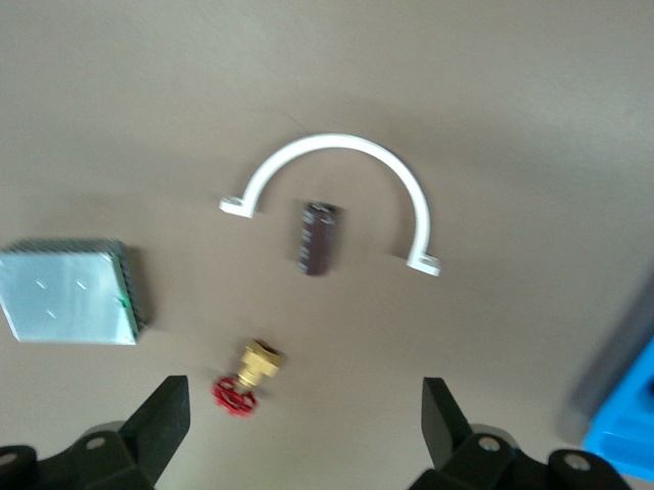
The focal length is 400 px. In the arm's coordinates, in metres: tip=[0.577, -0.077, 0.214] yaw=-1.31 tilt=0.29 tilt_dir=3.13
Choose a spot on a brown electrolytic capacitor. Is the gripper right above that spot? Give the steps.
Brown electrolytic capacitor: at (318, 237)
Spot straight below the gripper: (337, 232)
Offset right in the picture ≈ -0.014 m
Offset up in the picture ≈ 0.004 m
Picture right, in the arm's axes = (cos(yaw), sin(yaw)) = (cos(-1.31), sin(-1.31)) = (0.258, -0.966)
Picture up, in the arm's axes = (-sin(yaw), cos(yaw)) = (0.966, 0.258)
Move = offset right × picture right + offset up × picture up = -0.014 × (0.258, -0.966) + 0.004 × (0.966, 0.258) = (0.000, 0.015) m
Target = tip + move = (0.577, -0.077) + (0.000, 0.015) = (0.577, -0.062) m
Distance to move = √(0.000² + 0.015²) = 0.015 m
Lined up (within 0.02 m)? 0.015 < 0.02, so yes
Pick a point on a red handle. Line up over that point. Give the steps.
Red handle: at (235, 398)
Spot straight below the gripper: (337, 232)
Offset right in the picture ≈ -0.109 m
Offset up in the picture ≈ -0.179 m
Picture right, in the arm's axes = (cos(yaw), sin(yaw)) = (cos(-1.31), sin(-1.31)) = (0.258, -0.966)
Picture up, in the arm's axes = (-sin(yaw), cos(yaw)) = (0.966, 0.258)
Move = offset right × picture right + offset up × picture up = -0.109 × (0.258, -0.966) + (-0.179) × (0.966, 0.258) = (-0.201, 0.059) m
Target = tip + move = (0.577, -0.077) + (-0.201, 0.059) = (0.376, -0.018) m
Distance to move = √((-0.201)² + 0.059²) = 0.209 m
Lined up before moving (within 0.02 m)? 0.209 ≥ 0.02, so no
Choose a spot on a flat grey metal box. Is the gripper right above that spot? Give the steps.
Flat grey metal box: at (69, 292)
Spot straight below the gripper: (337, 232)
Offset right in the picture ≈ -0.255 m
Offset up in the picture ≈ -0.050 m
Picture right, in the arm's axes = (cos(yaw), sin(yaw)) = (cos(-1.31), sin(-1.31)) = (0.258, -0.966)
Picture up, in the arm's axes = (-sin(yaw), cos(yaw)) = (0.966, 0.258)
Move = offset right × picture right + offset up × picture up = -0.255 × (0.258, -0.966) + (-0.050) × (0.966, 0.258) = (-0.114, 0.233) m
Target = tip + move = (0.577, -0.077) + (-0.114, 0.233) = (0.463, 0.156) m
Distance to move = √((-0.114)² + 0.233²) = 0.259 m
Lined up (within 0.02 m)? 0.259 ≥ 0.02, so no
